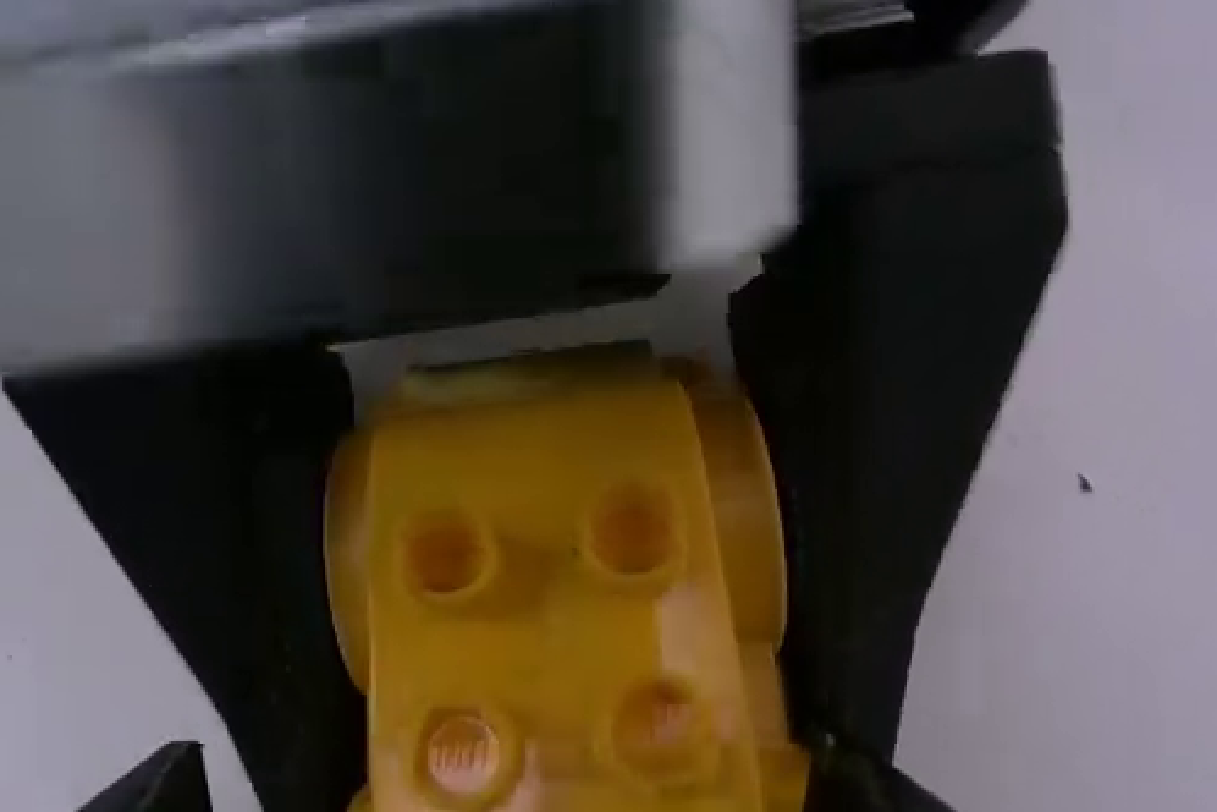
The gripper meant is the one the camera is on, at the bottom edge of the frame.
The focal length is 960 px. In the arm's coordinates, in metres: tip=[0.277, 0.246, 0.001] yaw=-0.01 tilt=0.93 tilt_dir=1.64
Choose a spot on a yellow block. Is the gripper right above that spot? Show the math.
Yellow block: at (551, 651)
Going straight down, the gripper lands at: (510, 793)
Offset right in the picture: about 0.005 m
Offset up in the picture: about 0.011 m
Picture right, in the arm's axes = (cos(yaw), sin(yaw)) = (cos(-0.01), sin(-0.01)) = (1.000, -0.010)
Picture up, in the arm's axes = (-sin(yaw), cos(yaw)) = (0.010, 1.000)
Move = offset right * picture right + offset up * picture up = 0.005 * (1.000, -0.010) + 0.011 * (0.010, 1.000) = (0.005, 0.011) m
New position = tip + move = (0.277, 0.246) + (0.005, 0.011) = (0.282, 0.257) m
Distance to move = sqrt(0.005^2 + 0.011^2) = 0.012 m
Lined up (within 0.02 m)? 0.012 < 0.02, so yes
